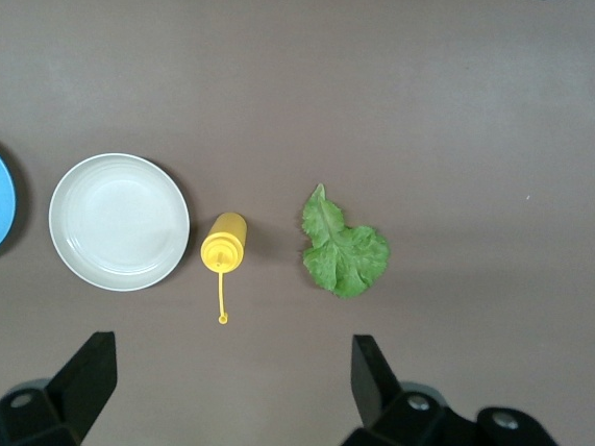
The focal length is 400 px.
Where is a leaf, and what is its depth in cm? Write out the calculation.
Position in the image: (346, 258)
Opposite edges: (303, 220), (373, 281)
Size in the image = sqrt((373 - 303)^2 + (281 - 220)^2) = 93 px
Real size ≈ 13.9 cm
Distance from the camera = focal length * real size / size in the image = 400 * 13.9 / 93 = 59.8 cm
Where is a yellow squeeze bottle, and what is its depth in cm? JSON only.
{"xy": [223, 247], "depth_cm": 44.0}
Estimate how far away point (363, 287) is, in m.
0.590
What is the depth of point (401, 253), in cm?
59.6
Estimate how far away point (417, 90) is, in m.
0.559
